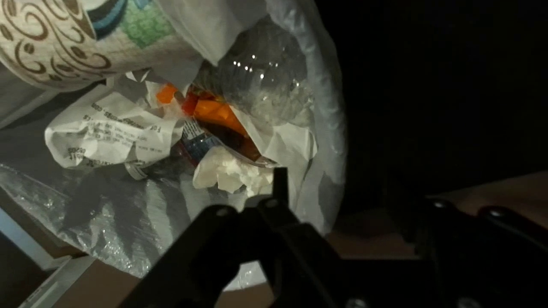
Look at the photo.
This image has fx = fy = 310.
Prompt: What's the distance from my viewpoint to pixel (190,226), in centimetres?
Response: 10.9 centimetres

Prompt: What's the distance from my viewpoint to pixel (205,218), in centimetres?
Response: 11.3 centimetres

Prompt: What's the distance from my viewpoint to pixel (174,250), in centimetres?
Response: 9.7 centimetres

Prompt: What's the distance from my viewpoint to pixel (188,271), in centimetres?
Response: 8.7 centimetres

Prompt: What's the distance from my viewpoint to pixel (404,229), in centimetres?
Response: 13.9 centimetres

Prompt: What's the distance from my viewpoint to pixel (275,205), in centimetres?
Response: 12.3 centimetres

